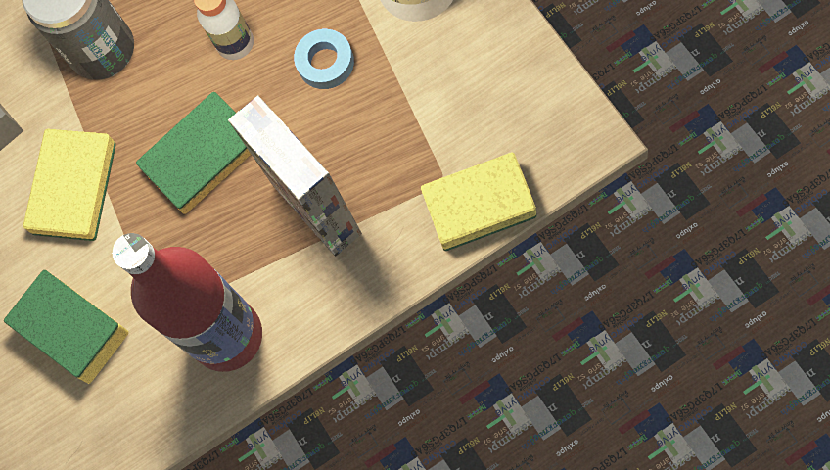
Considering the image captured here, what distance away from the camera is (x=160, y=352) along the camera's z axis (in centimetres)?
139.8

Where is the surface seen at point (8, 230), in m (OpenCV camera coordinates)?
(-0.432, -0.005, 1.460)

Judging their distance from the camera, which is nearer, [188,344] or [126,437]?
[188,344]

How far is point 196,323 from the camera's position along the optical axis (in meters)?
1.214

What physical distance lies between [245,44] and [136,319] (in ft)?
1.028

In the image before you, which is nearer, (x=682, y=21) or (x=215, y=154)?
(x=215, y=154)

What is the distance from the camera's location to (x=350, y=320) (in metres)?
1.382

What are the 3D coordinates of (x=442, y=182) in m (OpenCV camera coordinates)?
(0.028, -0.053, 1.381)

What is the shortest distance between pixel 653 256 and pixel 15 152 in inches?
45.31

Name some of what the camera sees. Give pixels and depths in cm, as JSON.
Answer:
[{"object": "sponge", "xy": [69, 184], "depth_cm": 143.7}]

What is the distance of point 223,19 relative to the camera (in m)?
1.407

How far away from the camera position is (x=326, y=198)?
1272 mm

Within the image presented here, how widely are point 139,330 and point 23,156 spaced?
0.797ft

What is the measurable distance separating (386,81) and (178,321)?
0.390 m

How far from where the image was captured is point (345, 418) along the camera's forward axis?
2262mm

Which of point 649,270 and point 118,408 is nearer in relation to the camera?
point 118,408

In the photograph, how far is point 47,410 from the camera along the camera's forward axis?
1.395m

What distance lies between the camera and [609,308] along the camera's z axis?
2.260 m
